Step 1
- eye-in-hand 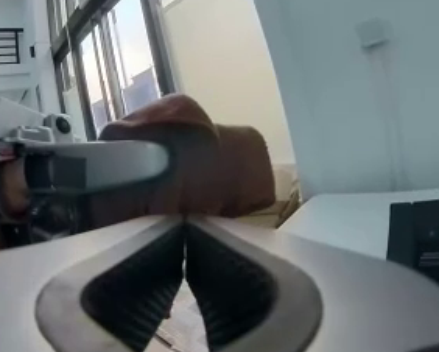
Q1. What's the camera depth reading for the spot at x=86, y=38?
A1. 81.0 inches

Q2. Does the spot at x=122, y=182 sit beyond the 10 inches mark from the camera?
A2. No

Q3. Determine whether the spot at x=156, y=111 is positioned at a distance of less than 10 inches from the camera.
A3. Yes

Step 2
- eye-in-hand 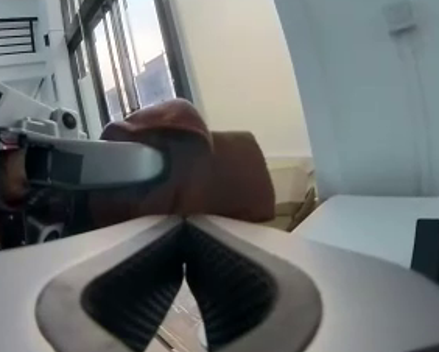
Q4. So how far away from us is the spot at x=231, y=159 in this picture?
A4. 5.9 inches

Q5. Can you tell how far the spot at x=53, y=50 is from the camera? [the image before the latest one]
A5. 101.9 inches

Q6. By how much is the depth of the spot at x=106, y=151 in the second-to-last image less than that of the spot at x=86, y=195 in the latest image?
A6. 0.8 inches

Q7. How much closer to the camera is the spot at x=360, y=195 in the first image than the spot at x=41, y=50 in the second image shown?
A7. 90.2 inches

